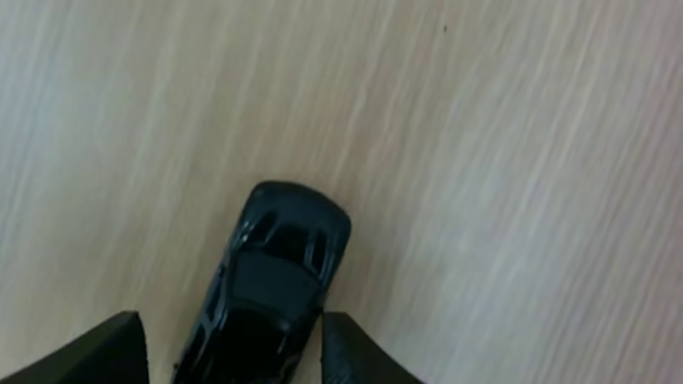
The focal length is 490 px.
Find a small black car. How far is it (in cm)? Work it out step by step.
Position in the image: (260, 319)
Opposite edges: (207, 298), (307, 341)
Size in the image = sqrt((307 - 207)**2 + (341 - 298)**2) = 109 px
Physical size ~ 2.8 cm
Depth = focal length * physical size / size in the image = 490 * 2.8 / 109 = 12.6 cm
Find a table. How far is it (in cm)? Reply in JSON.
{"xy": [449, 81], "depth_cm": 13.0}
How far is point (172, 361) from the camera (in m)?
0.136
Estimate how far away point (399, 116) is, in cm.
13.0
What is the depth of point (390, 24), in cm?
12.9
